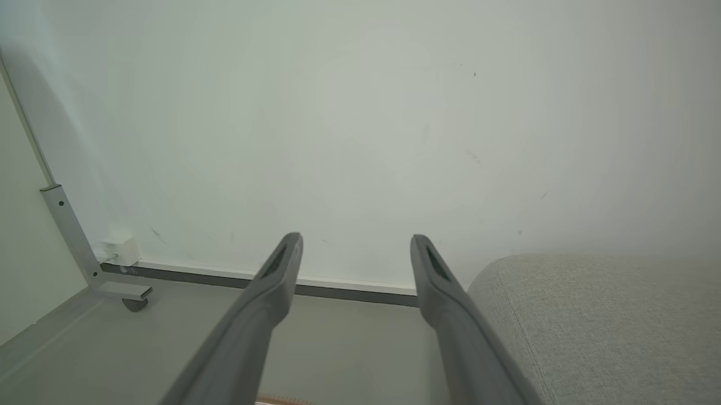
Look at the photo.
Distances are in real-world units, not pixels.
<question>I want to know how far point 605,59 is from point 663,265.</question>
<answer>37.4cm</answer>
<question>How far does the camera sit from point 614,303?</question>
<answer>29.7cm</answer>
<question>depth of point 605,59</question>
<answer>46.7cm</answer>
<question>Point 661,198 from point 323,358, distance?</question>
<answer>82.6cm</answer>
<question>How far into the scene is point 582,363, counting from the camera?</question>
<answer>25.0cm</answer>
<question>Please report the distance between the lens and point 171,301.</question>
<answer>84.1cm</answer>
